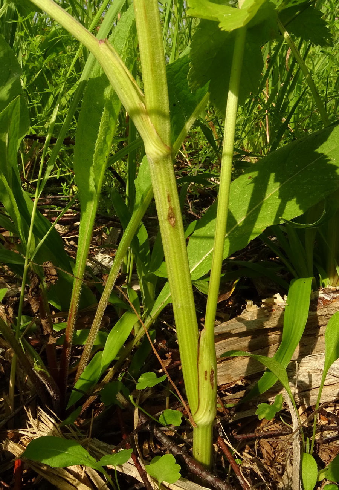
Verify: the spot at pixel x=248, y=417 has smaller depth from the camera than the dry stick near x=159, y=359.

Nope.

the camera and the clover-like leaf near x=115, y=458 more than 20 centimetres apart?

Yep.

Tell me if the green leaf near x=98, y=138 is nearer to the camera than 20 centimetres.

Nope.

